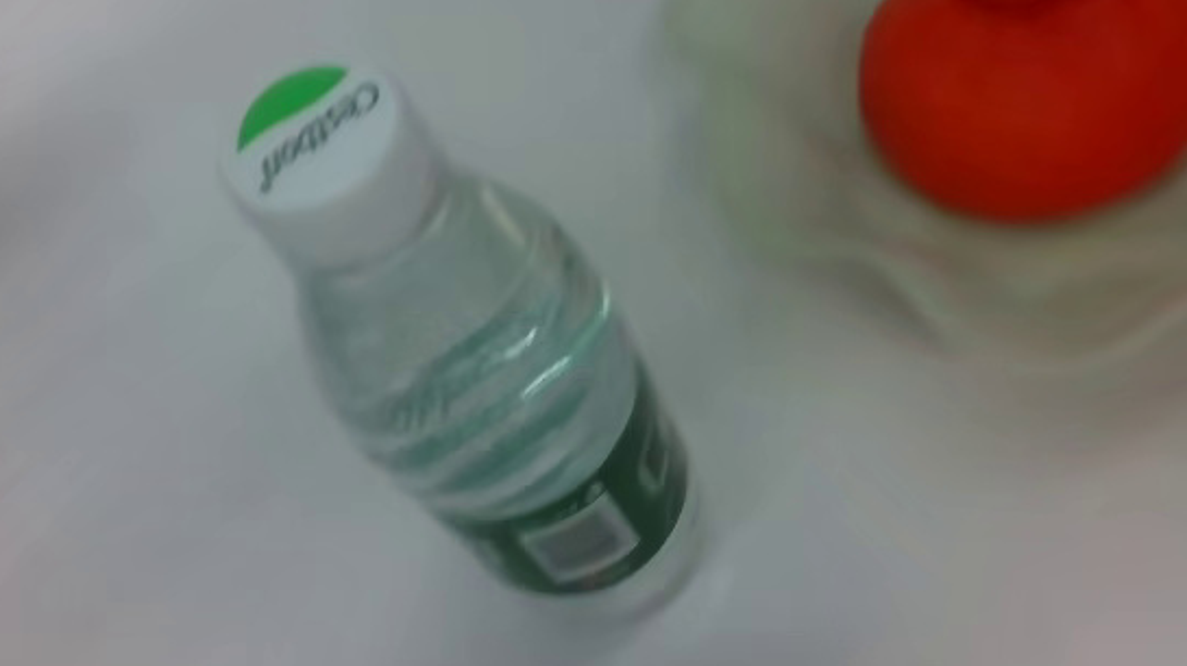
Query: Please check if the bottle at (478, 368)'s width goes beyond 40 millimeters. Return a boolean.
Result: True
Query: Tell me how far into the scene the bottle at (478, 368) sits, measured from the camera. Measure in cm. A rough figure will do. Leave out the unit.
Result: 24
